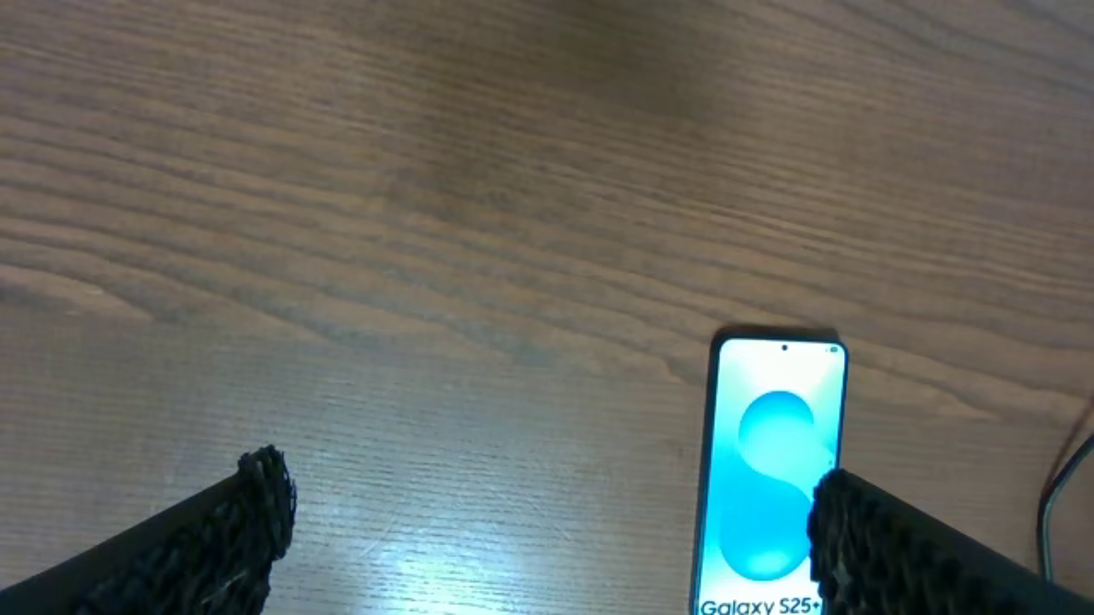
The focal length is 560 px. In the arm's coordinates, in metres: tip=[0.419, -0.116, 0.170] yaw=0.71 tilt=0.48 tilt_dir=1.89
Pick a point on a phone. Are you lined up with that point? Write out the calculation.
Phone: pixel (776, 381)
Going straight down, the gripper lands at: (476, 371)
Gap right in the picture ≈ 0.154 m
Gap up in the picture ≈ -0.005 m
Picture right, in the arm's axes = (cos(yaw), sin(yaw)) = (cos(0.71), sin(0.71)) = (0.758, 0.652)
Picture up, in the arm's axes = (-sin(yaw), cos(yaw)) = (-0.652, 0.758)
Move = gap right × picture right + gap up × picture up = 0.154 × (0.758, 0.652) + (-0.005) × (-0.652, 0.758) = (0.120, 0.097) m
Goal = tip + move = (0.419, -0.116) + (0.120, 0.097) = (0.539, -0.019) m
Length of the move = √(0.120² + 0.097²) = 0.154 m
Lined up (within 0.02 m)? 0.154 ≥ 0.02, so no
